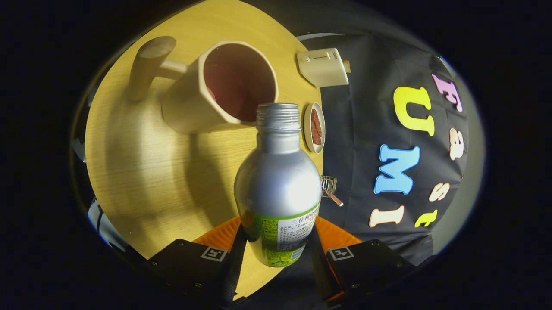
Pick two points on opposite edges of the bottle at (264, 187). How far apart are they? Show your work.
Real size ≈ 5.9 cm
Opposite edges: (234, 197), (318, 172)
Size in pixels = √((318 - 234)² + (197 - 172)²) = 88 px
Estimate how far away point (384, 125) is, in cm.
60.3
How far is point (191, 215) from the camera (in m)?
0.187
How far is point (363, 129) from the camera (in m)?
0.672
